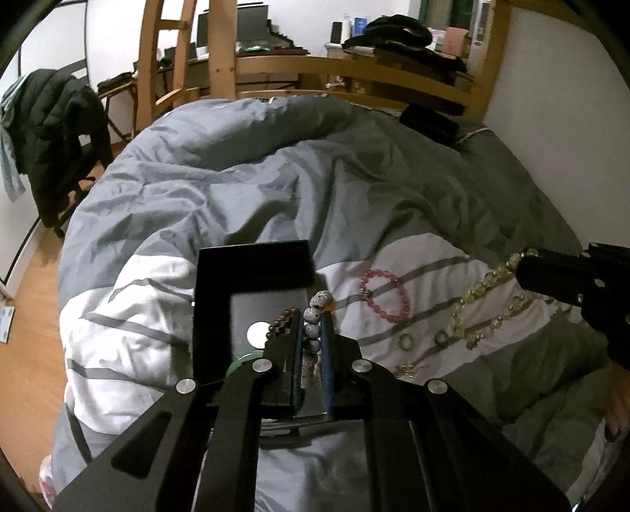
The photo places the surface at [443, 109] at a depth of 82 cm.
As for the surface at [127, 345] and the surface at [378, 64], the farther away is the surface at [378, 64].
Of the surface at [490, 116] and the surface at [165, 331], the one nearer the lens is the surface at [165, 331].
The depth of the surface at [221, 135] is 36 cm.
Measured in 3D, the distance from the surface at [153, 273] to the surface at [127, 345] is 8 cm.
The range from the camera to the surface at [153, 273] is 20 cm.
